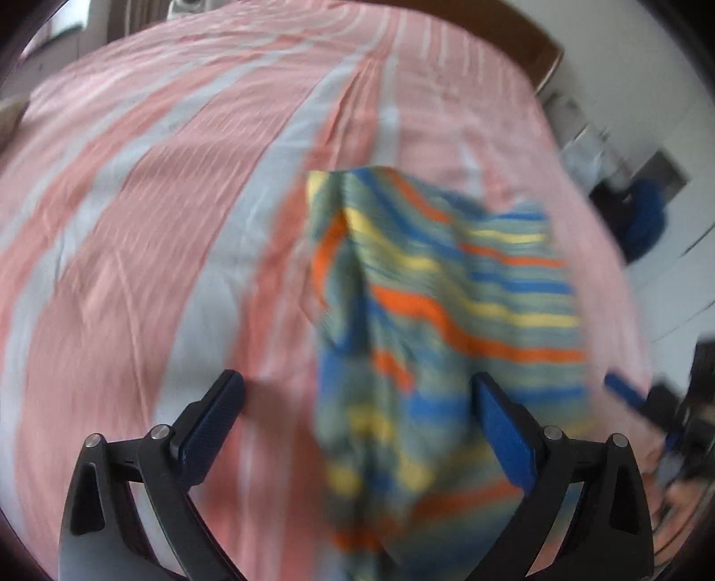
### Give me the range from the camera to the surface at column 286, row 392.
It's about 9.6 cm away.

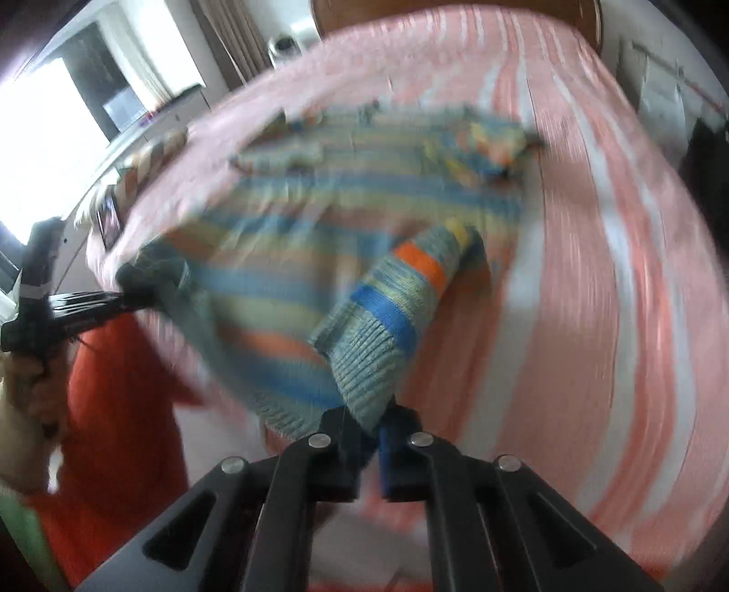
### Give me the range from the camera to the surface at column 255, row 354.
It's about 19.8 cm away.

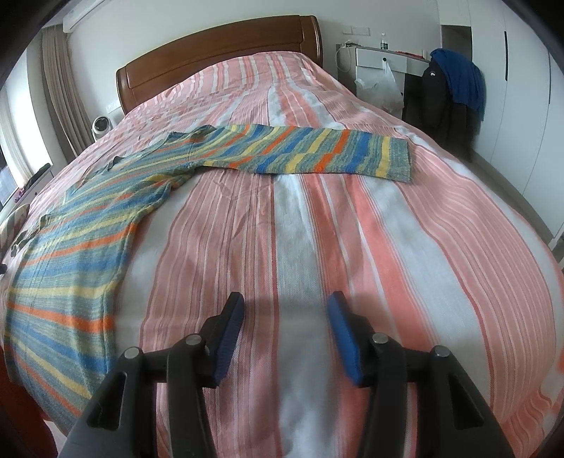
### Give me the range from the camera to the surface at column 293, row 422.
It's about 6.7 cm away.

